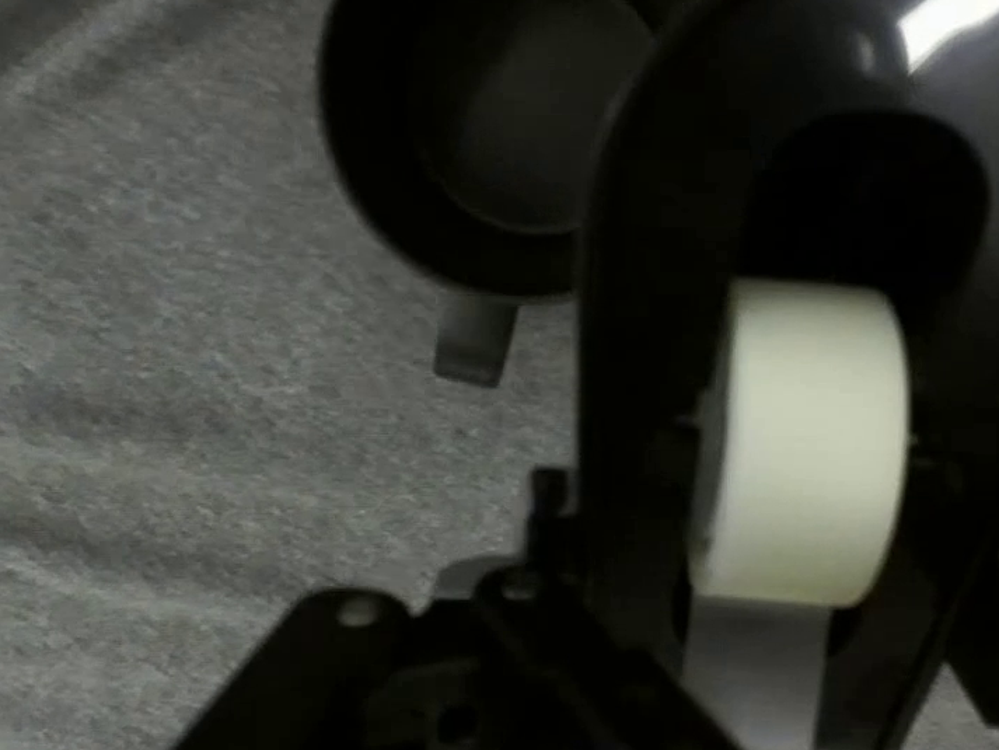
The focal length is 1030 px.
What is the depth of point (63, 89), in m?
0.30
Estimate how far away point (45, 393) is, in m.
0.33
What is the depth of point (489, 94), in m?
0.28
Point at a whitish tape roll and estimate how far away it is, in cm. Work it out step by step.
Location: (803, 415)
Edge pixels: (787, 602), (819, 285)
Apparent span = √((819 − 787)² + (602 − 285)²) = 319 px
Real span ≈ 4.5 cm
Depth = focal length × real span / apparent span = 1030 × 4.5 / 319 = 14.5 cm
